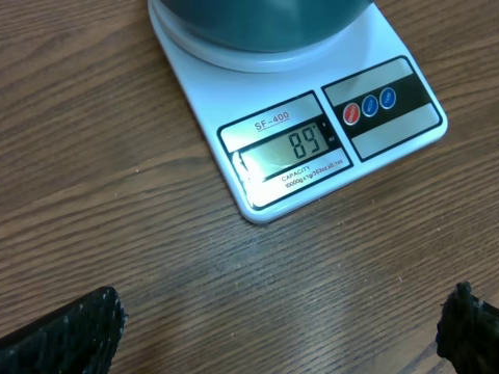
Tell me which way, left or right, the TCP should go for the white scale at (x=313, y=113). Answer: right
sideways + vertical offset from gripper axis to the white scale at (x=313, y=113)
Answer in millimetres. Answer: 16 right, then 21 up
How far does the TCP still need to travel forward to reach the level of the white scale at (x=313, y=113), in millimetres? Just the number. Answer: 140
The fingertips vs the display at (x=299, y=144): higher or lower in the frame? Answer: lower
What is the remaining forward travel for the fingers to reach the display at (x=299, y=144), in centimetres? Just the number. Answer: 12.6
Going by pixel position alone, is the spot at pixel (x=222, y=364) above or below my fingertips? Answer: below
